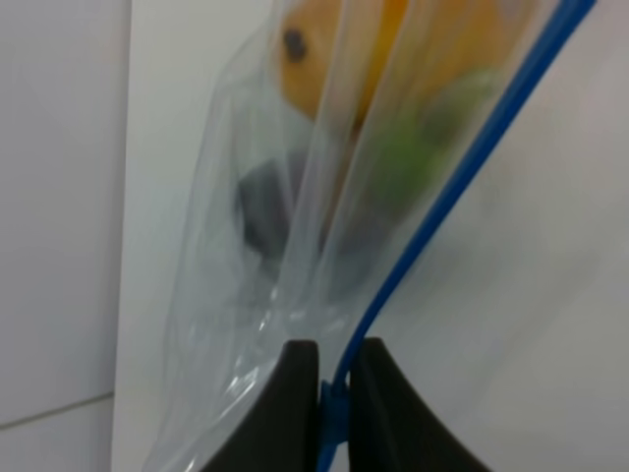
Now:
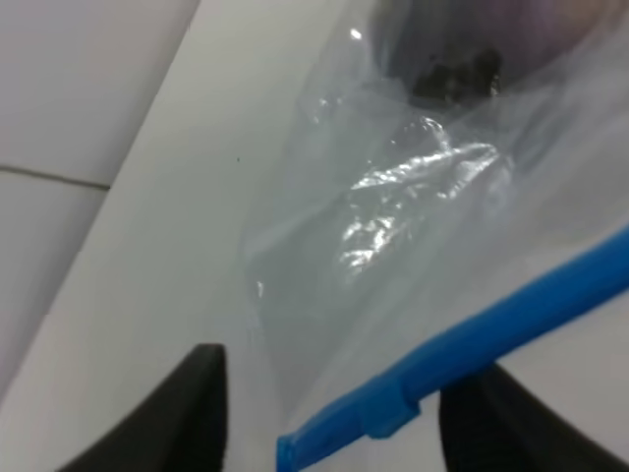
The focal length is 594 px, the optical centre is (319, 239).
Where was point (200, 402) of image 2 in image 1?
on the gripper
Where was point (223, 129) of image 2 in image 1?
[167, 336]
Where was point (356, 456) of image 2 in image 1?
out of view
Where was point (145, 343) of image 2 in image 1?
out of view
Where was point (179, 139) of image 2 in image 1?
[139, 353]
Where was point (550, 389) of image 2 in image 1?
out of view
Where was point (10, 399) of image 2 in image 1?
out of view
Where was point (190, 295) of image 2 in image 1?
out of view
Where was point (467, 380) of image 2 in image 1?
on the gripper
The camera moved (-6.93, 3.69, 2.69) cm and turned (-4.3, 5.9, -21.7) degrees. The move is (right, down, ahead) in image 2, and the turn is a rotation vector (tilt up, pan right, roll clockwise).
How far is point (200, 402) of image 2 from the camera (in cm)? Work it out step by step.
In image 1: it moves with the camera, so can't triangulate
Estimated depth ≈ 9.9 cm
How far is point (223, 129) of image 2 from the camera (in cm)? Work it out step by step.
In image 1: (167, 336)
Lens distortion: small
With the camera's turn undone = (167, 336) rotated by (4.3, -5.9, 21.7) degrees = (85, 218)
Disparity in x = 85 - 223 = -138 px
Pixels from centre = 85 - 319 = -234 px
Depth = (focal length × move right - pixels from centre × move ahead) / disparity = (594 × (-6.93) - (-234) × 2.69) / (-138) = (-4116.42 - (-629.46)) / (-138) = -3486.96 / (-138) = 25.3 cm
